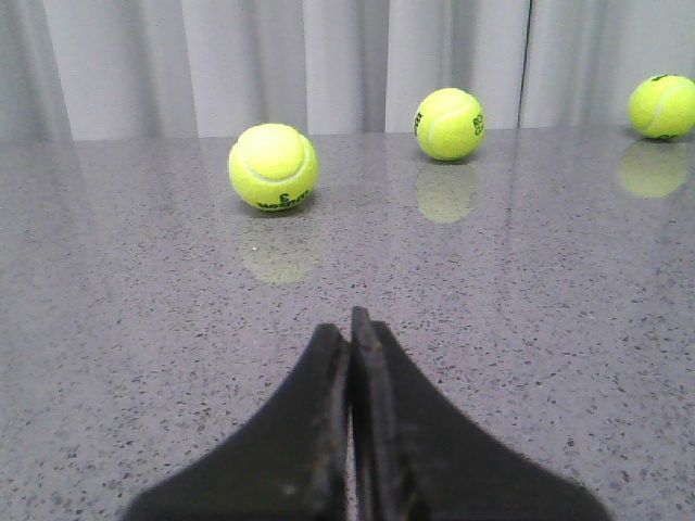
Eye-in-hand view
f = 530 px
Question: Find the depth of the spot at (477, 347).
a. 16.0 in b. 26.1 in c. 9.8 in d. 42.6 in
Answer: c.

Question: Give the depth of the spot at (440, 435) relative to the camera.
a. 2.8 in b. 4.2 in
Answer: a.

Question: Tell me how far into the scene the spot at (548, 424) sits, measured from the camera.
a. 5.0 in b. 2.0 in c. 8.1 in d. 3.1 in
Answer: c.

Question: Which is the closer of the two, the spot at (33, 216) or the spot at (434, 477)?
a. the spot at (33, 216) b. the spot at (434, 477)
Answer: b.

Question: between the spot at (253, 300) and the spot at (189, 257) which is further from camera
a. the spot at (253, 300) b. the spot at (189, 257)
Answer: b.

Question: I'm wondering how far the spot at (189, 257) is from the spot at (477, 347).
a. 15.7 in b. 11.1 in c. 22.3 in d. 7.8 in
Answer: d.

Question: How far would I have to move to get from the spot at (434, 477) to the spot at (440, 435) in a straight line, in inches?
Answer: 0.4 in

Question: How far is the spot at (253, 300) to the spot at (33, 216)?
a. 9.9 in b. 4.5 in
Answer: a.

